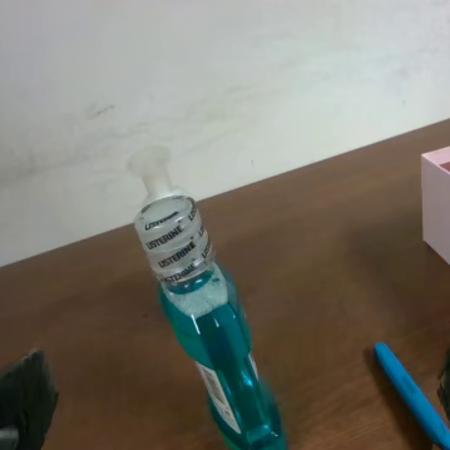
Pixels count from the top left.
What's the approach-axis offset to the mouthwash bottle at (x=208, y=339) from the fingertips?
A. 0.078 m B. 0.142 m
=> A.
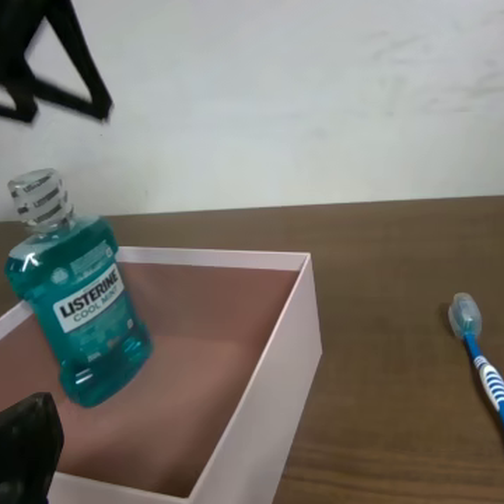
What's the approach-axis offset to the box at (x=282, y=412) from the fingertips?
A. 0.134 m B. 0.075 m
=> A.
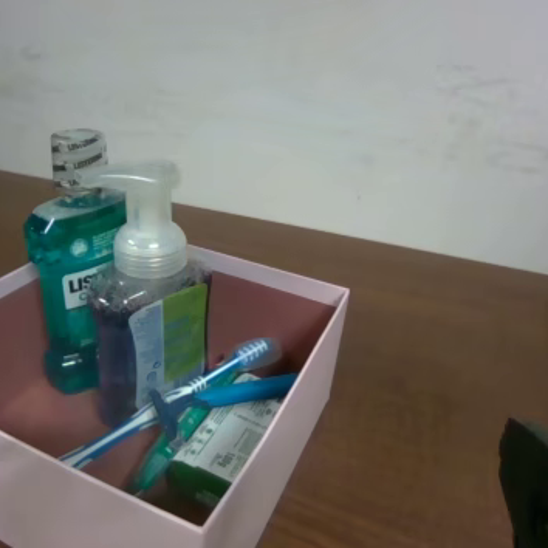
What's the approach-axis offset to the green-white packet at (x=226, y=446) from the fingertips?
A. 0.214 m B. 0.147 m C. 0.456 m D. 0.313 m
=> B.
